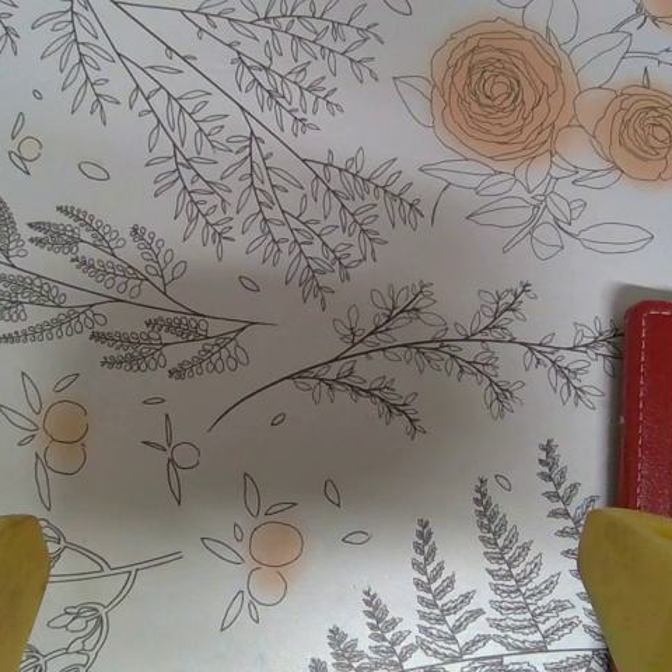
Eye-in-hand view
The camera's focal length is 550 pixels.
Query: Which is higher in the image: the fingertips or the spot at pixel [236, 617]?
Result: the fingertips
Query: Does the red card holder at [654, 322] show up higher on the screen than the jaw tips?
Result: yes
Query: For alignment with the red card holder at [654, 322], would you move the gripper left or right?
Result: right
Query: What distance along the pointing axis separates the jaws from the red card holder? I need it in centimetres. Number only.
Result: 5.2
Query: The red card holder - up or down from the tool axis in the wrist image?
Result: up
